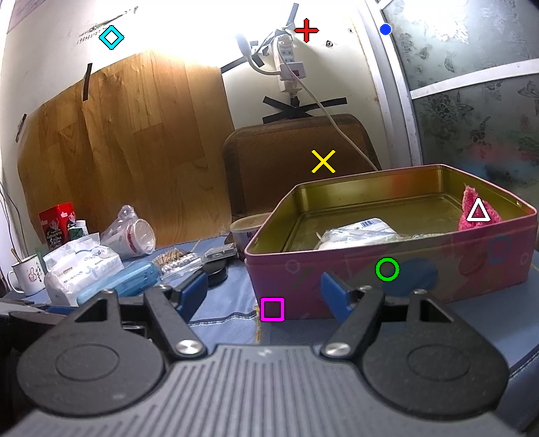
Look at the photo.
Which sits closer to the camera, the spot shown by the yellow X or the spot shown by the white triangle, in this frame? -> the spot shown by the white triangle
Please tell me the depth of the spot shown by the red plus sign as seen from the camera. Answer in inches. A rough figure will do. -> 22 inches
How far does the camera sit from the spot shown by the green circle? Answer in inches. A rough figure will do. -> 7 inches
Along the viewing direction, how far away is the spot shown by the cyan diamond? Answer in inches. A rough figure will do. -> 20 inches
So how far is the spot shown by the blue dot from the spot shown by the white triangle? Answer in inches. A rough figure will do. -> 23 inches
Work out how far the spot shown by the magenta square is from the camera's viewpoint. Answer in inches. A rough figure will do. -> 9 inches
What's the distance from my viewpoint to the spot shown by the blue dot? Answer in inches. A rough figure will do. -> 18 inches
